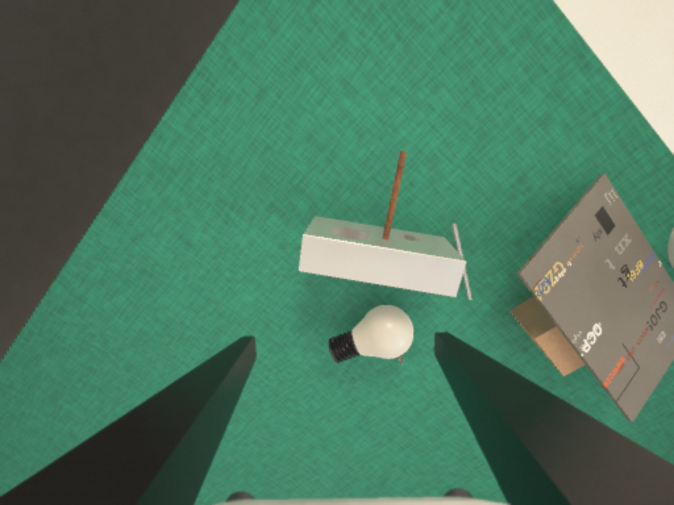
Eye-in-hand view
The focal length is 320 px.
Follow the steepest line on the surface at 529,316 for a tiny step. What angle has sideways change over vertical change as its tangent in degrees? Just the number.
0
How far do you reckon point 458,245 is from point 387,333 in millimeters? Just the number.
103
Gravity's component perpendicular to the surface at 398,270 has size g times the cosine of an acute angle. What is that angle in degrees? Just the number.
0
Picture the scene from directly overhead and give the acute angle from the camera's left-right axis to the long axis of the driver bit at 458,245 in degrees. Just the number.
72
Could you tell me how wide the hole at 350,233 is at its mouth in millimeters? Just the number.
32
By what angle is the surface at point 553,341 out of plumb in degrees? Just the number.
90
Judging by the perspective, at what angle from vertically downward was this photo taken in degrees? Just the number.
19
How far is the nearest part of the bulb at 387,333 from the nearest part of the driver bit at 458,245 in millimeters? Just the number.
60
